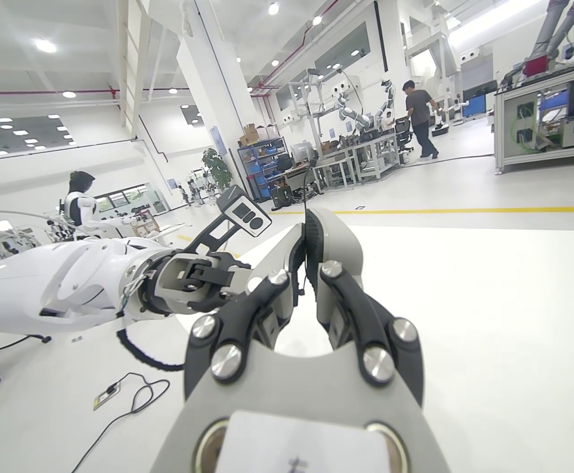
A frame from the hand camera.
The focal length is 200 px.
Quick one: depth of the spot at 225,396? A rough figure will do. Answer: 5cm
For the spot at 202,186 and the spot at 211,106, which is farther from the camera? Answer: the spot at 202,186
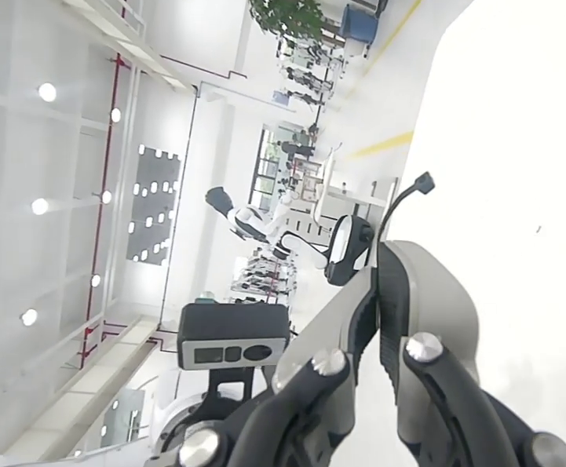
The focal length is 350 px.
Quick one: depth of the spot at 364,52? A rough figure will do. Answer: 503cm
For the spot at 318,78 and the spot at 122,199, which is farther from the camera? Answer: the spot at 122,199
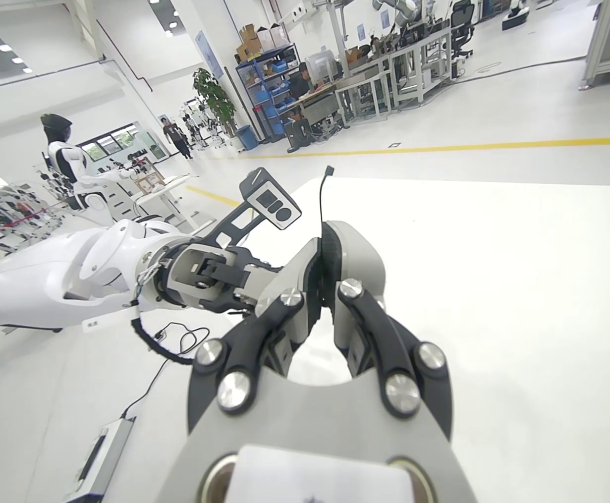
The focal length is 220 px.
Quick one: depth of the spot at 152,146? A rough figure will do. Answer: 579cm
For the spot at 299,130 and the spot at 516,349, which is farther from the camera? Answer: the spot at 299,130
